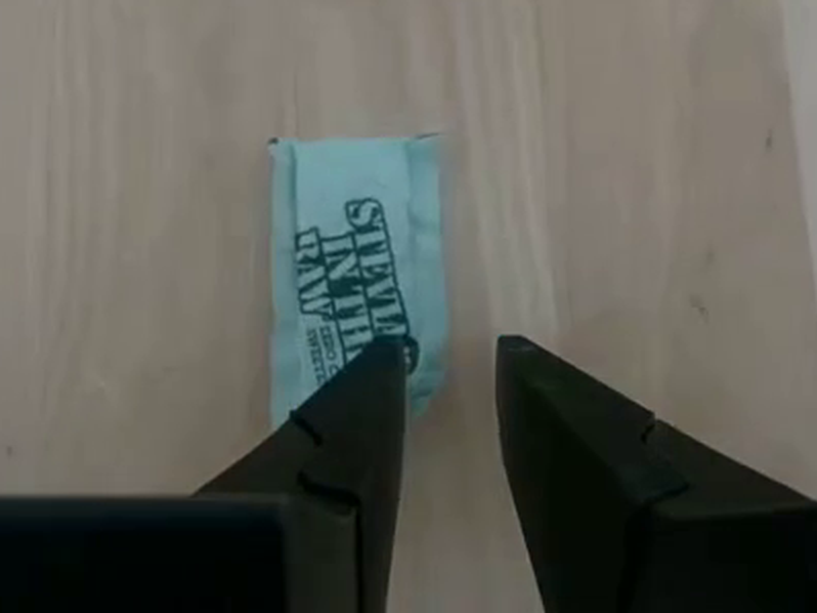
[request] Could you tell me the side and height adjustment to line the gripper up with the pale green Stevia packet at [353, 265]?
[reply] 16 mm left / 10 mm up
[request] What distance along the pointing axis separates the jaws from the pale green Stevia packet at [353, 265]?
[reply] 18 mm
